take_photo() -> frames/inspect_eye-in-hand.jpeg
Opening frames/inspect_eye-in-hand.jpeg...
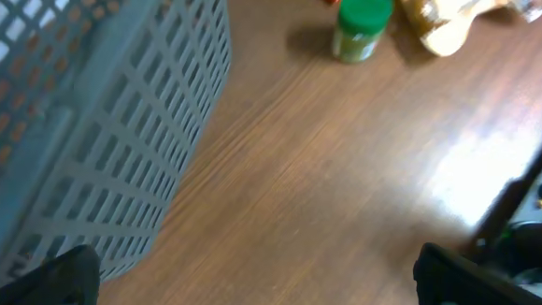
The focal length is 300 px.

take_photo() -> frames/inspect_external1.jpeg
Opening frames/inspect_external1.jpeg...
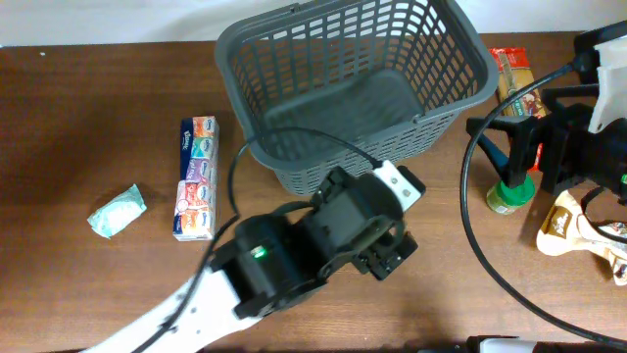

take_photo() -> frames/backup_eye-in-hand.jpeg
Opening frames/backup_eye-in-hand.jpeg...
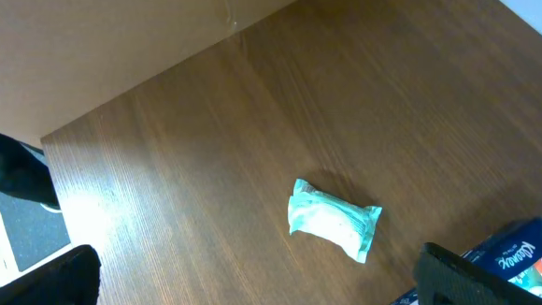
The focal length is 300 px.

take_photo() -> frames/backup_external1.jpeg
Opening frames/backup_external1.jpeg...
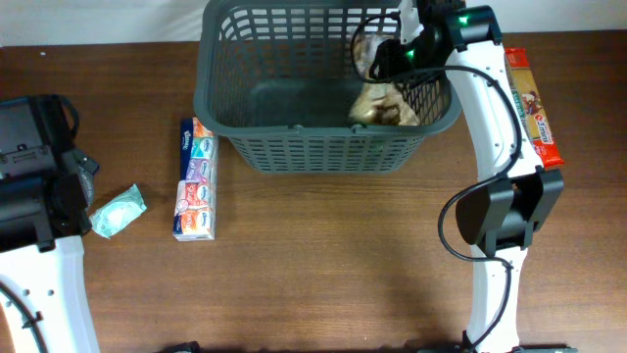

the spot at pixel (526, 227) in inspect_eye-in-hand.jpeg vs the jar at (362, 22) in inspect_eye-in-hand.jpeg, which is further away The jar at (362, 22) in inspect_eye-in-hand.jpeg
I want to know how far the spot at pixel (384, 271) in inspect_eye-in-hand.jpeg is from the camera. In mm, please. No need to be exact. About 372 millimetres
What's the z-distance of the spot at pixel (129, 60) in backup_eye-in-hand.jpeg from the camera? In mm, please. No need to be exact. About 480 millimetres
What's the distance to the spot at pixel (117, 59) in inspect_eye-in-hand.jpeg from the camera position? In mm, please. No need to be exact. About 170 millimetres
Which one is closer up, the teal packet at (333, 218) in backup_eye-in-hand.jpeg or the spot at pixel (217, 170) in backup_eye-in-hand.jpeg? The teal packet at (333, 218) in backup_eye-in-hand.jpeg
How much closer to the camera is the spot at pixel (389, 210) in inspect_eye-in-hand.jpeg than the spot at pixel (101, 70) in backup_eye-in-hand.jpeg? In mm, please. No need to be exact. 74 millimetres
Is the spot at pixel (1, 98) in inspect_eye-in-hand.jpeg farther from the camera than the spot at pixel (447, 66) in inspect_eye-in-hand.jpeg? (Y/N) N
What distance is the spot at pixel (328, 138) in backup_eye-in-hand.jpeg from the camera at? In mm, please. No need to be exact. About 467 millimetres
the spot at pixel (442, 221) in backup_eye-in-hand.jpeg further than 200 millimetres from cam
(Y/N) Y
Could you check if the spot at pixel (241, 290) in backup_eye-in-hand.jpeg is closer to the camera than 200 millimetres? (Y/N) N
